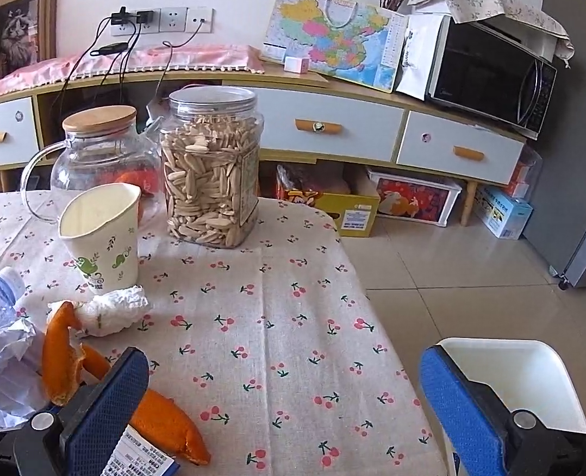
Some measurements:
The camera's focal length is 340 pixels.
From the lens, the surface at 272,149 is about 87.7 centimeters away.
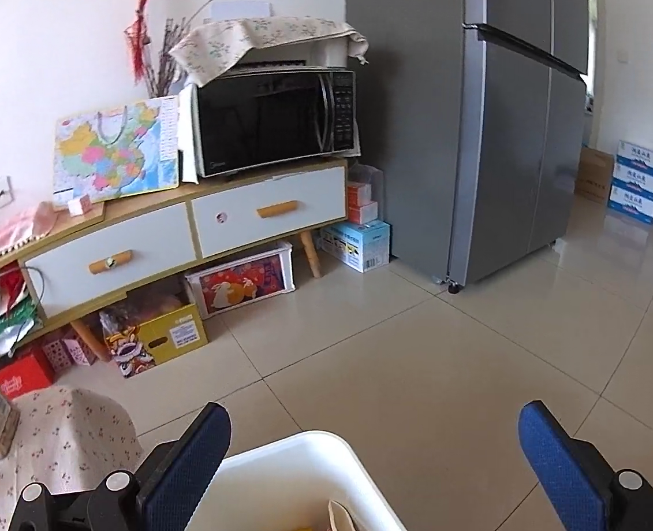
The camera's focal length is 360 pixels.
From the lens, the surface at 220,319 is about 104.2 centimeters away.
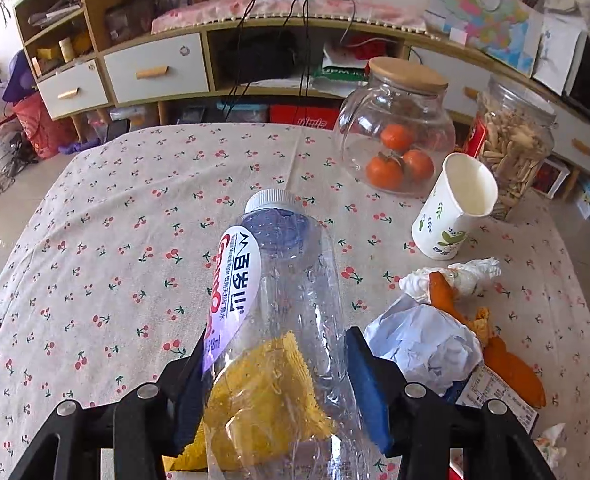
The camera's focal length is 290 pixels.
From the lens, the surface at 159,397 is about 6.7 centimeters away.
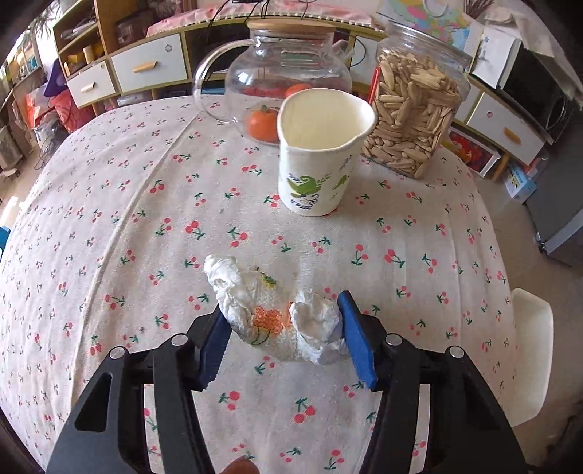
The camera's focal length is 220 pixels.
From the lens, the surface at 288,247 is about 16.5 centimeters away.
